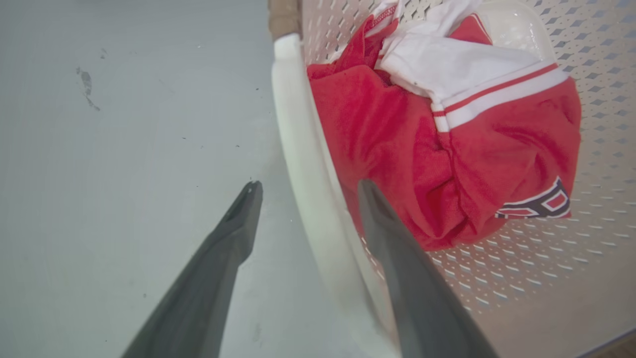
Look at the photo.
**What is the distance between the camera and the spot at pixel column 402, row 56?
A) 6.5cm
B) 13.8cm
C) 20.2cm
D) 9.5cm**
C

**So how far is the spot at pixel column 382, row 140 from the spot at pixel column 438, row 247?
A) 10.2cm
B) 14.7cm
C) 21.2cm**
A

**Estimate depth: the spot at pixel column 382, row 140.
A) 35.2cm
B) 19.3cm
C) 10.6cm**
B

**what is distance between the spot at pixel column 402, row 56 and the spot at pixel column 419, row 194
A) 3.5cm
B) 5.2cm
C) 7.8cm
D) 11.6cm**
D

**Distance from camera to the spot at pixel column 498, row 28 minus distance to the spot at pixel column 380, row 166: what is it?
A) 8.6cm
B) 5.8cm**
B

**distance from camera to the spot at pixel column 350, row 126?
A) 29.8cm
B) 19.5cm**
B

